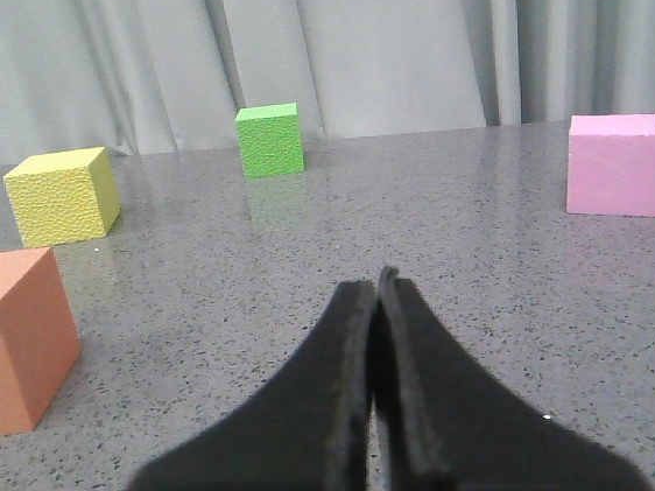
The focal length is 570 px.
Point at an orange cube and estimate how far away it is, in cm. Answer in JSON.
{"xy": [40, 344], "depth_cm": 26.5}
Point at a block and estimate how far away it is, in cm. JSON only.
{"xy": [63, 196], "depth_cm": 44.3}
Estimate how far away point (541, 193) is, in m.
0.466
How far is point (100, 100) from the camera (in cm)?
69.3
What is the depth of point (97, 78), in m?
0.688
